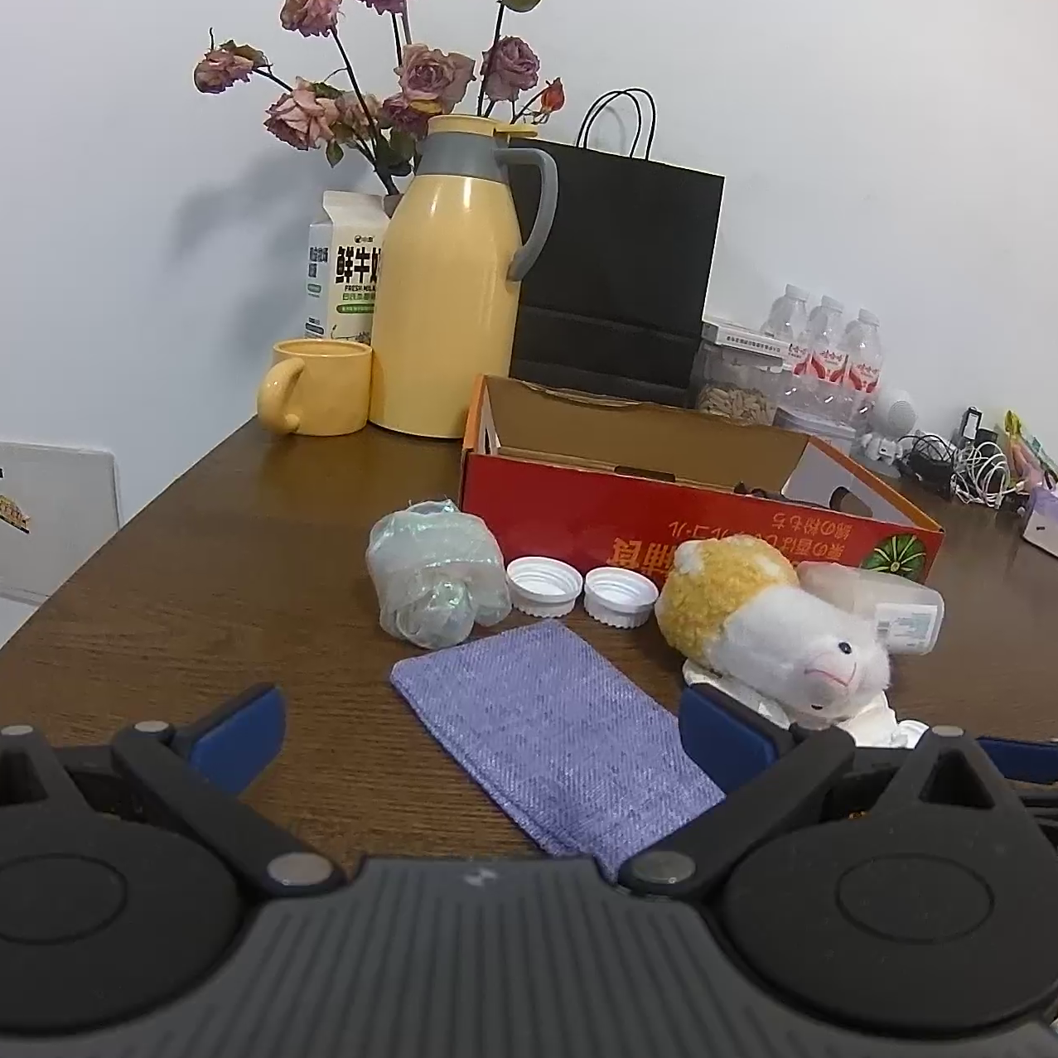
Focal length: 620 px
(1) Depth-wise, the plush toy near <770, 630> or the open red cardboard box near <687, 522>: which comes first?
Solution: The plush toy.
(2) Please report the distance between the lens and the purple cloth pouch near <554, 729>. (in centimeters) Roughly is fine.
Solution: 24 centimeters.
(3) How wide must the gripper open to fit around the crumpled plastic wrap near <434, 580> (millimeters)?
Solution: 59 millimeters.
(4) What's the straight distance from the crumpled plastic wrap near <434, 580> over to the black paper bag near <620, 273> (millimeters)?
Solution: 526 millimeters.
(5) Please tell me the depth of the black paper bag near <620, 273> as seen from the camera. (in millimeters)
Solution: 646 millimeters.
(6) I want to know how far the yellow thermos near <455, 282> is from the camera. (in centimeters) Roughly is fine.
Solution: 52 centimeters.
